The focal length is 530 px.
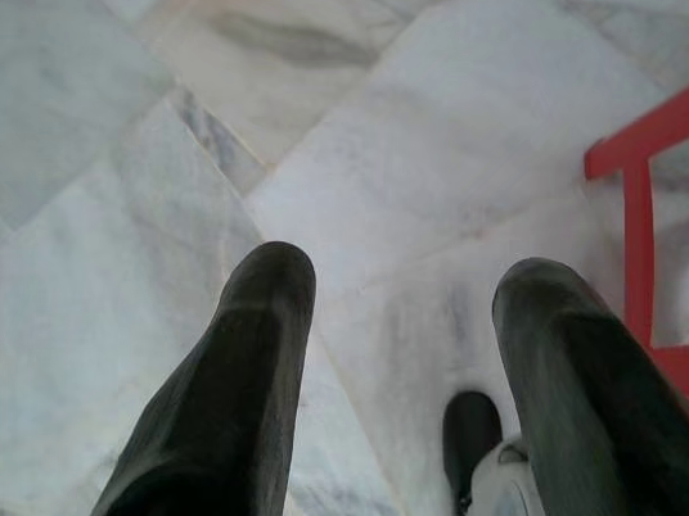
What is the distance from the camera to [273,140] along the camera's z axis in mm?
721

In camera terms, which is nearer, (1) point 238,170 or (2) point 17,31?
(1) point 238,170

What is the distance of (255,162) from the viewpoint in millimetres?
719

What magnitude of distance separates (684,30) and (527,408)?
2.628 feet

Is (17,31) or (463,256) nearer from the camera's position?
(463,256)

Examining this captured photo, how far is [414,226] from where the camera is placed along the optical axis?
0.677m

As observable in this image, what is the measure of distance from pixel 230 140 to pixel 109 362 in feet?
1.110

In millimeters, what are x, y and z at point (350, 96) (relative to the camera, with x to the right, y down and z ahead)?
(8, -220, 719)

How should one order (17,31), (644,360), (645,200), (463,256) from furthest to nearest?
(17,31), (463,256), (645,200), (644,360)

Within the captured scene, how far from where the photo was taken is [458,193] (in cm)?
67.7

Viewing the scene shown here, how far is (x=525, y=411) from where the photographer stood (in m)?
0.088

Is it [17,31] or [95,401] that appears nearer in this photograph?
[95,401]

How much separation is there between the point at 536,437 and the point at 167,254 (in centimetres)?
68.8

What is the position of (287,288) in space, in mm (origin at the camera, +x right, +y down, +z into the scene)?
(-9, 5, 87)

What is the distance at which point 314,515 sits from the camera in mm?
635

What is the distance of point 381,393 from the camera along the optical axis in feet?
2.121

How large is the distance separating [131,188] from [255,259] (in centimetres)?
70.8

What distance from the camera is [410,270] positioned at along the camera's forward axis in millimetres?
668

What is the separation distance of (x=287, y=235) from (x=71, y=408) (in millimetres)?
364

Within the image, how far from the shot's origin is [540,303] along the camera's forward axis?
0.274 feet

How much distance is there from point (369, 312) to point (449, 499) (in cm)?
24.4

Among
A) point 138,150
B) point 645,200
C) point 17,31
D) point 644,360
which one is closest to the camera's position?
point 644,360

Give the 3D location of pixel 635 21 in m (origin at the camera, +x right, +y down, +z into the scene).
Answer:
(0.394, -0.322, 0.690)
